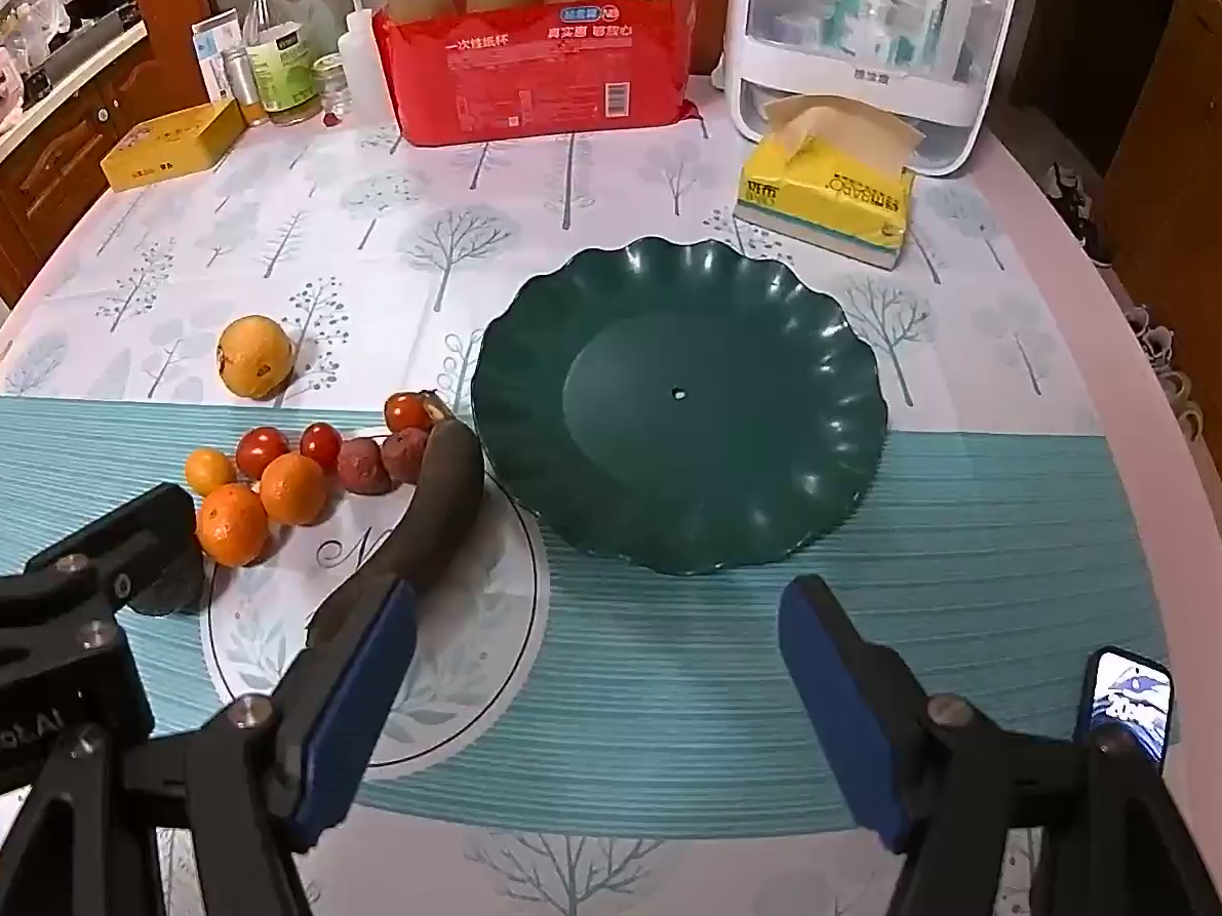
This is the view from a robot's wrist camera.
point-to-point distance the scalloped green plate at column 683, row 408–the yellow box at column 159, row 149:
65.8 centimetres.
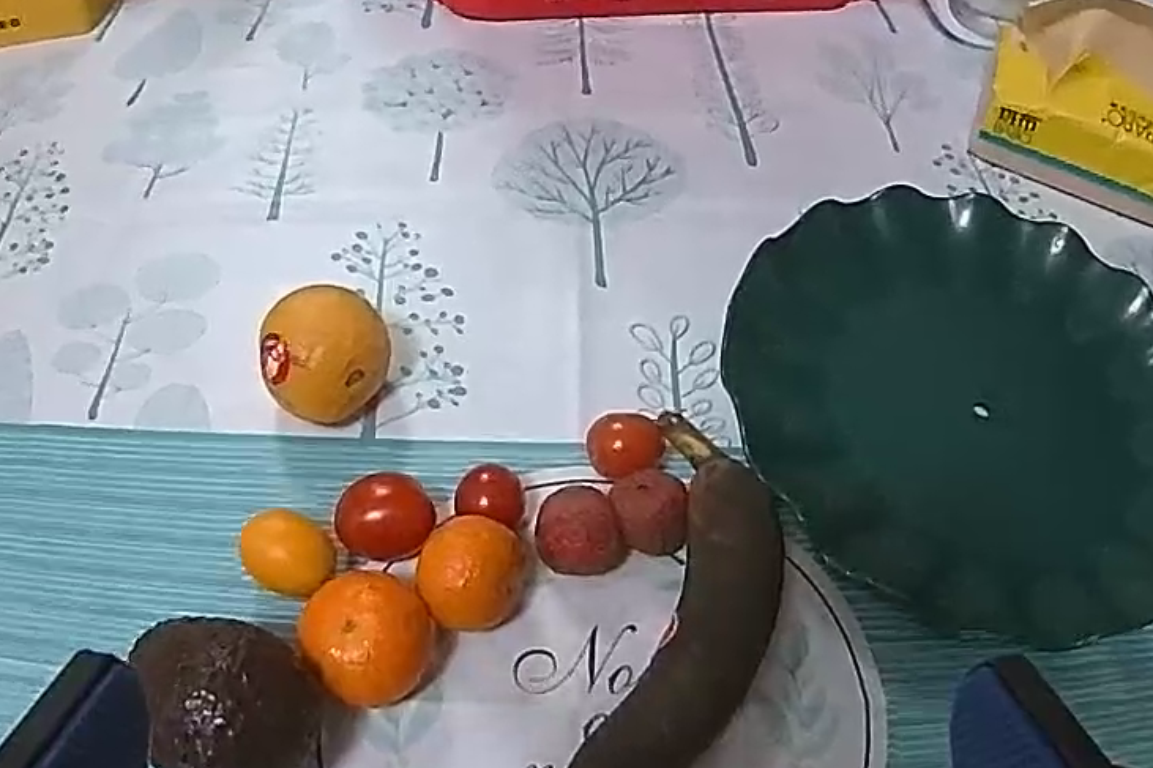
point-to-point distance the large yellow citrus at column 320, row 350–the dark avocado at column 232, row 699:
14.1 centimetres.
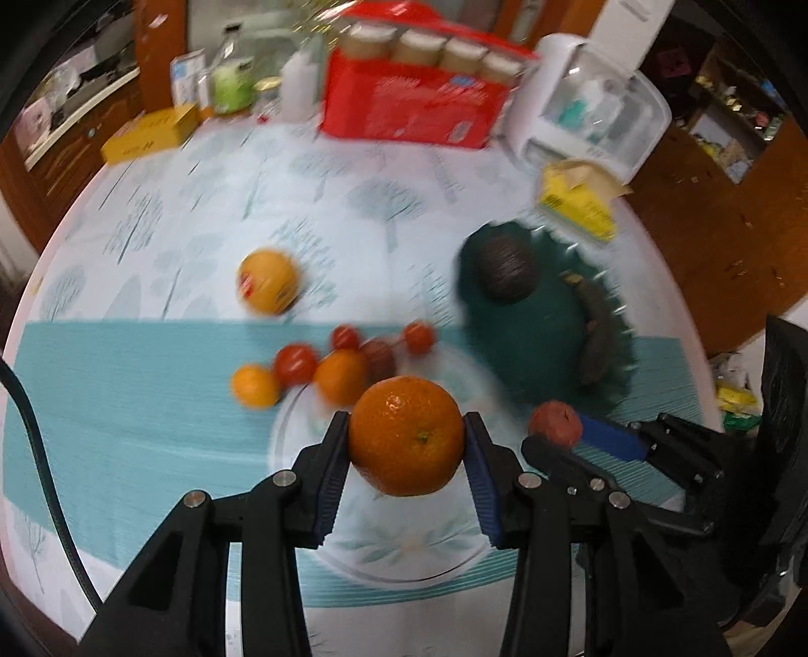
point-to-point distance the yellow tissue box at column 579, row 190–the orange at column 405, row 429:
43.8 centimetres.
